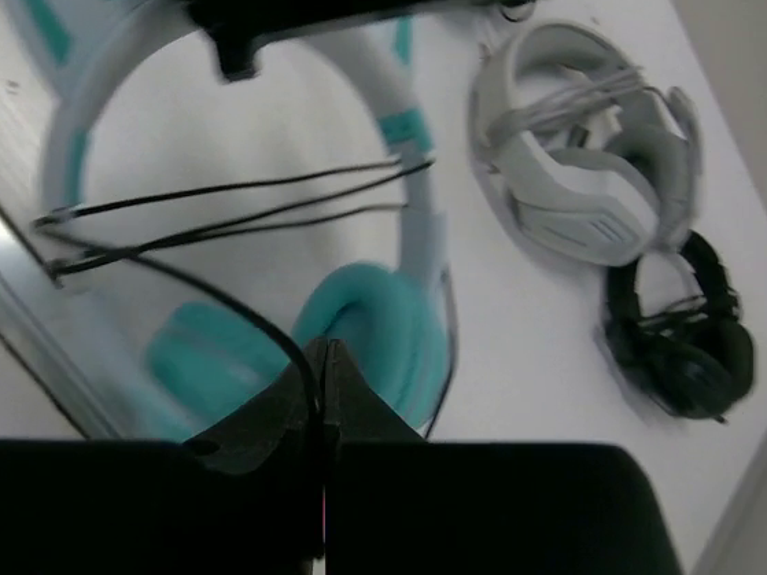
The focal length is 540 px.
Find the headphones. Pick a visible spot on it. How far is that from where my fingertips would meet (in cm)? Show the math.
Where the fingertips would meet: at (327, 349), depth ≈ 14.9 cm
Headphones: at (612, 202), depth ≈ 39.9 cm
Forward = object depth − fingertip depth = 39.9 − 14.9 = 25.0 cm
Right of the fingertips ≈ 20.3 cm
Down from the fingertips ≈ -7.7 cm
Straight-line distance = √(forward² + right² + down²) = √(25.0² + 20.3² + (-7.7)²) = 33.1 cm
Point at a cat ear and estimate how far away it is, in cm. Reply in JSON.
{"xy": [66, 2], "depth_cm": 16.5}
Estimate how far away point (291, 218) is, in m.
0.377
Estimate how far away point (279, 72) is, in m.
0.382
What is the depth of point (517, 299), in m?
0.469
